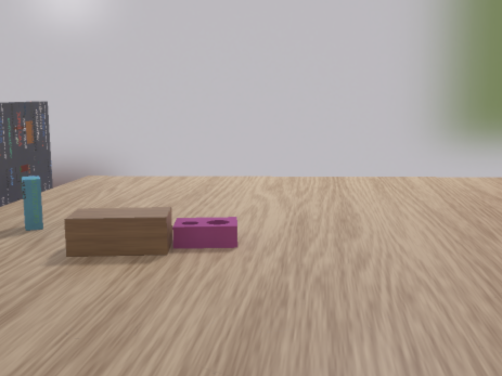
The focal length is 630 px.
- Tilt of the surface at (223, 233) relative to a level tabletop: 90°
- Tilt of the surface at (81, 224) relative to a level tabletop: 88°
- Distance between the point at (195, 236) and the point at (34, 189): 27.6 cm
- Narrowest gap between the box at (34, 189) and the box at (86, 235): 11.9 cm
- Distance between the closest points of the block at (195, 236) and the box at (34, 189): 21.4 cm
